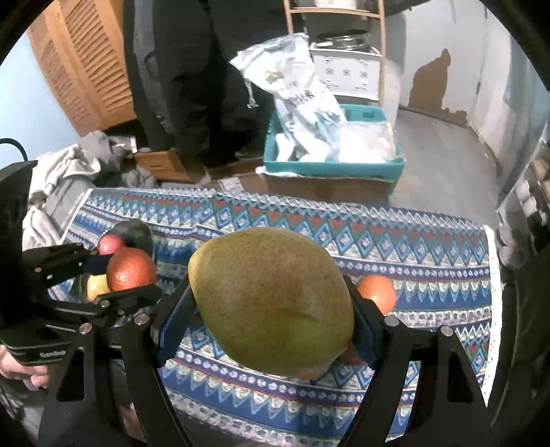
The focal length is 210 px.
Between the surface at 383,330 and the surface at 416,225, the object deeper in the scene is the surface at 416,225.
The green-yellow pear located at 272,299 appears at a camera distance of 7 centimetres.
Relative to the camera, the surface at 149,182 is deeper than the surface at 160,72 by 57 centimetres.
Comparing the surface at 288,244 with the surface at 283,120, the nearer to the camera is the surface at 288,244.
